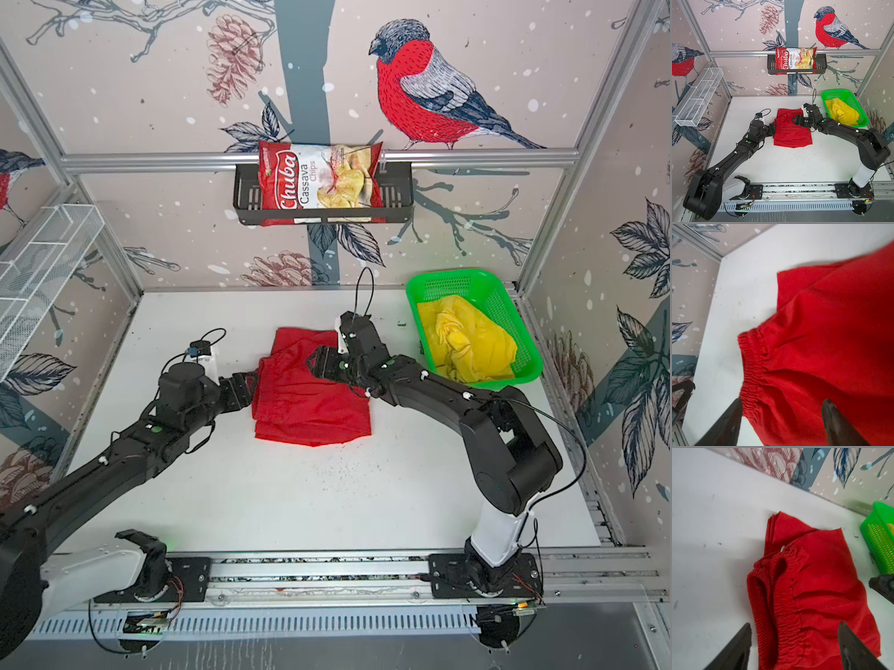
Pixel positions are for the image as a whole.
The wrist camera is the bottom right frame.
which way to nudge the arm for the gathered cloth at (819,582), left or right
right
How far should the end effector advance along its axis to be level with the gathered cloth at (819,582), in centimetres? A rough figure will do.
around 15 cm
